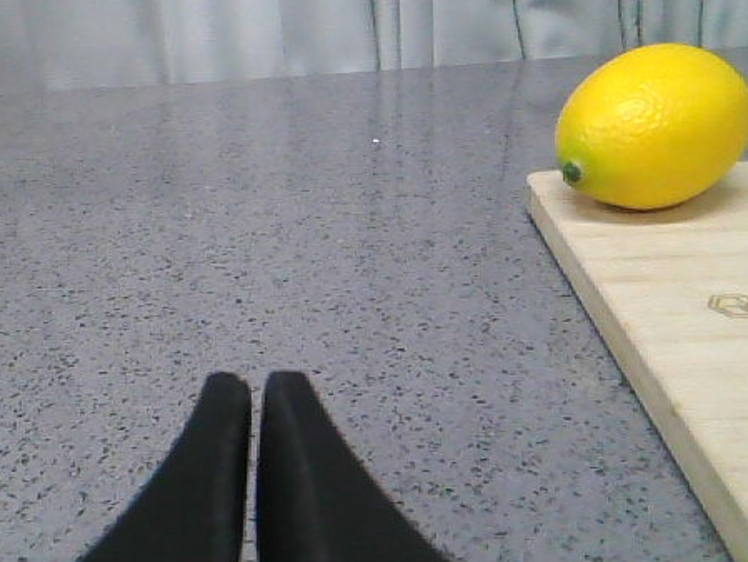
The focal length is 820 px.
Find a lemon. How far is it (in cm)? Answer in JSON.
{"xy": [652, 124], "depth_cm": 32.3}
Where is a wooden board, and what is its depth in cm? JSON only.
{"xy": [705, 382], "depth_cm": 24.1}
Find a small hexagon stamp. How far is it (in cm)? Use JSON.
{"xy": [733, 307], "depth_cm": 27.7}
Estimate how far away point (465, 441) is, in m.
0.256
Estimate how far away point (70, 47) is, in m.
0.742
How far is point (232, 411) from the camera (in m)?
0.099
